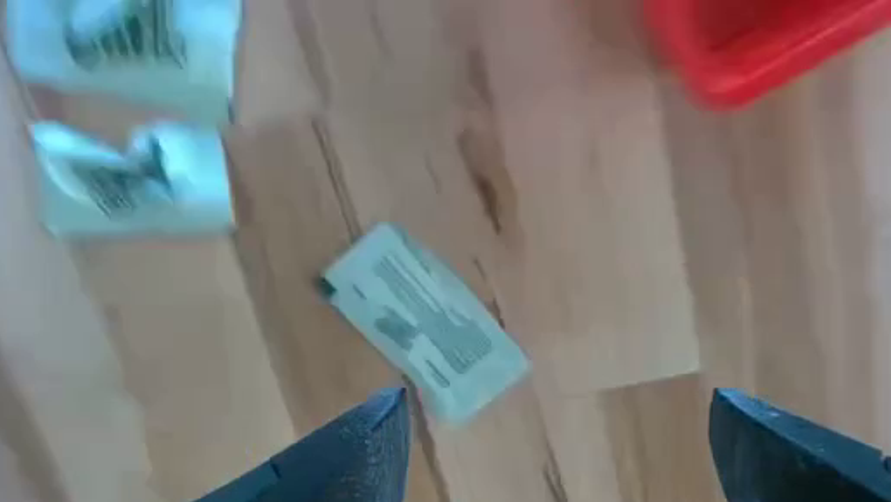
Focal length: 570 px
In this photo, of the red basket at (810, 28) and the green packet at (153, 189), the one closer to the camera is the red basket.
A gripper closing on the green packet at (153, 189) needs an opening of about 1.1 inches.
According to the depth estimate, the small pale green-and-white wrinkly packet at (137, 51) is 6.3 inches from the camera.
